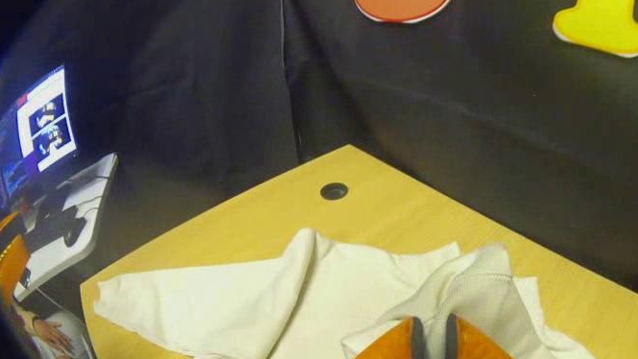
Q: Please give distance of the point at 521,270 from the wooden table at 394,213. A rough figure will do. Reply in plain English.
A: The point at 521,270 and the wooden table at 394,213 are 24 centimeters apart.
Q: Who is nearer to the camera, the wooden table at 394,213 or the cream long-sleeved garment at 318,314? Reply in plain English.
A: Between the wooden table at 394,213 and the cream long-sleeved garment at 318,314, the one more in the foreground is the cream long-sleeved garment.
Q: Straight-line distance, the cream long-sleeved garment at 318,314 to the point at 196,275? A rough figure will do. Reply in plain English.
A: The estimated distance from the point at 196,275 to the cream long-sleeved garment at 318,314 is 23 centimeters.
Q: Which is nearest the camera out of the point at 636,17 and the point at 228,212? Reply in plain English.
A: Looking at the point at 636,17 and the point at 228,212, the camera sits closer to the point at 636,17.
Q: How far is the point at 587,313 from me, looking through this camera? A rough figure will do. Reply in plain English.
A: The point at 587,313 has a depth from the camera of 25 centimeters.
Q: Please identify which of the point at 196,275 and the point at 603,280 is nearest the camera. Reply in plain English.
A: Weighing the point at 196,275 against the point at 603,280 for camera distance, the nearer is the point at 603,280.
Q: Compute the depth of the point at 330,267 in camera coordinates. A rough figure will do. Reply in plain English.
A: The camera is separated from the point at 330,267 by 42 centimeters.
